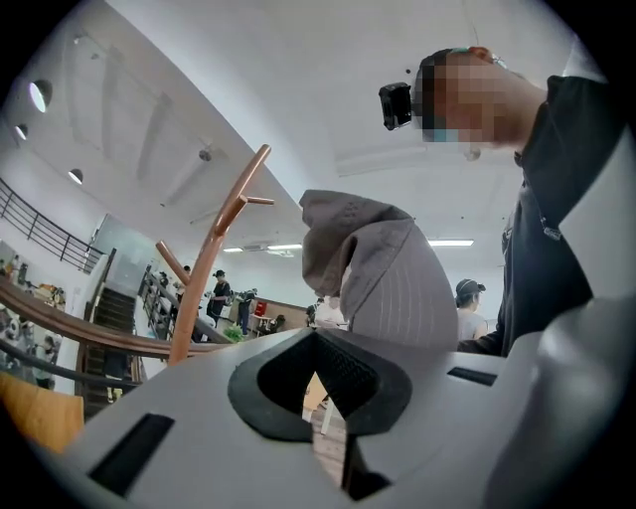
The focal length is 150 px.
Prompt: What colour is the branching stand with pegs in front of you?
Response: The branching stand is brown.

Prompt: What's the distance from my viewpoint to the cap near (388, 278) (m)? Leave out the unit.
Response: 0.11

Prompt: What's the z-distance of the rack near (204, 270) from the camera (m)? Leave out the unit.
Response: 0.22

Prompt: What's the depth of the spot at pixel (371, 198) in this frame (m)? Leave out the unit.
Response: 2.52

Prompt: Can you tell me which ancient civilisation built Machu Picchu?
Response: Machu Picchu was built by the Inca in the fifteenth century.

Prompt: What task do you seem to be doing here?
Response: I seem to be hanging a cap on a rack with pegs, or taking it off.

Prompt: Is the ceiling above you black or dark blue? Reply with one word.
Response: White

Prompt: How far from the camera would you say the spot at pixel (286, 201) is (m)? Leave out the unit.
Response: 1.17

